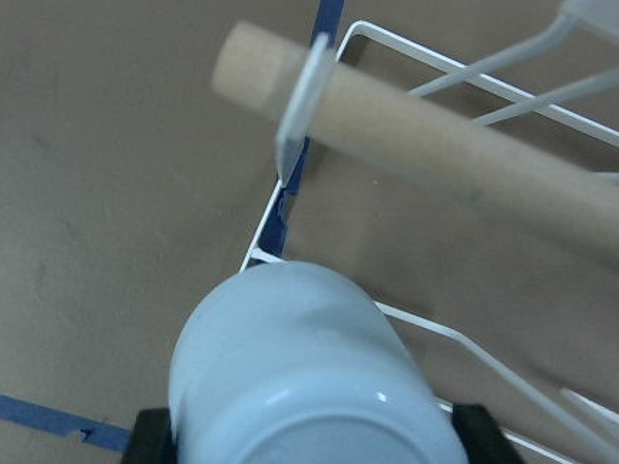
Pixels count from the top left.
What depth does the camera see the point at column 49, row 0 at? Answer in inches.

10.8 inches or so.

Looking at this photo, what's the depth of the point at column 248, row 258? Answer in inches.

The camera is 10.9 inches from the point at column 248, row 258.

Which is farther out, the point at column 159, row 43 or the point at column 434, row 430?

The point at column 159, row 43 is the farther one.

In the actual world, the point at column 159, row 43 is how far from the point at column 178, row 56? Answer in inches.

About 0.4 inches.

Tell me the distance between the camera and the point at column 101, row 121. Answer in inches.

I'd say 10.9 inches.

